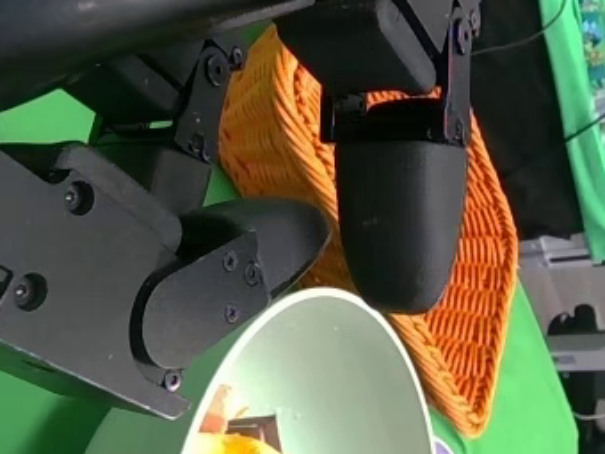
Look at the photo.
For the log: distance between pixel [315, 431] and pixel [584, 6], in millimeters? Just about 852 millimetres.
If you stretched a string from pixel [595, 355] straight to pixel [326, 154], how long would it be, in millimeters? Somewhere around 1253 millimetres.
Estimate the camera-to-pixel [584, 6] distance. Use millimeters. It's 981 millimetres away.
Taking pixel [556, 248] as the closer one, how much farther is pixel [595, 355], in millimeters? Depth difference is 263 millimetres.
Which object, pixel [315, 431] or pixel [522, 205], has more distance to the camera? Pixel [522, 205].
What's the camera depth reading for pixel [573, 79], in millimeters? It's roughly 934 millimetres from the lens.
